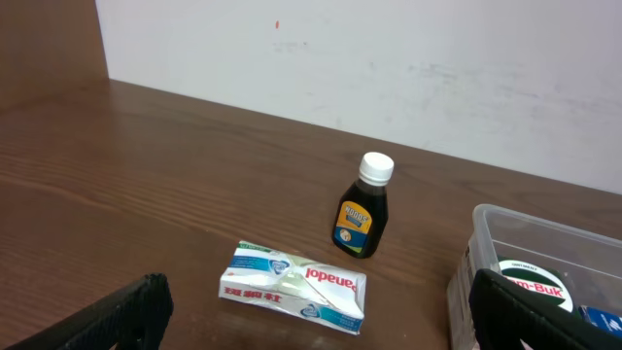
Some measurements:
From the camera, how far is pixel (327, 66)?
0.57 metres
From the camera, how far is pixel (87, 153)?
0.43 metres
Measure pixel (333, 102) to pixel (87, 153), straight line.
0.40 metres
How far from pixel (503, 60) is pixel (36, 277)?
0.65 metres
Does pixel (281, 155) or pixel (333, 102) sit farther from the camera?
Pixel (333, 102)
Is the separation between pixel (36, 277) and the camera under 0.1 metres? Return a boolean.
False
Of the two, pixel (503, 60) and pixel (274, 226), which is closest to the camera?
Pixel (274, 226)
